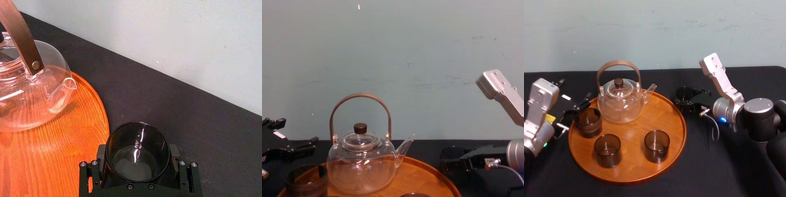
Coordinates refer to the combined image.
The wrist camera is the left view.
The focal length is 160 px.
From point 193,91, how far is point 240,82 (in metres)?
0.076

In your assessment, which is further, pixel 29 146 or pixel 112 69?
pixel 112 69

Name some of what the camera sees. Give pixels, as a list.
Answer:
- glass (137,157)

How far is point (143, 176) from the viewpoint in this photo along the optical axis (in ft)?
0.608

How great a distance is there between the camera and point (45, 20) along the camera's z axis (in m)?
0.479

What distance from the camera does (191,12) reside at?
0.248 meters

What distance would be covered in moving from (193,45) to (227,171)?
0.646 feet

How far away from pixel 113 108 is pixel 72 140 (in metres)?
0.081

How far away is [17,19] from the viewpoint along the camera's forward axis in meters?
0.150

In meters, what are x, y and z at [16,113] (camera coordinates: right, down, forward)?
(-0.141, 0.018, 0.200)

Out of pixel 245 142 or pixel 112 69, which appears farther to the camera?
pixel 112 69

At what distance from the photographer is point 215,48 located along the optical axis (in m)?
0.258

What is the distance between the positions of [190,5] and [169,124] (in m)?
0.180

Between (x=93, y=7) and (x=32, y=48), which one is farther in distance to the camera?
(x=93, y=7)

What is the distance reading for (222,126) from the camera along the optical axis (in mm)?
255

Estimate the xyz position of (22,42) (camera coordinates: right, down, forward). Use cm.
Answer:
(-10.6, -5.5, 16.0)

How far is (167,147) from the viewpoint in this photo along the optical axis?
17.3 cm

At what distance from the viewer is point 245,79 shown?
260mm
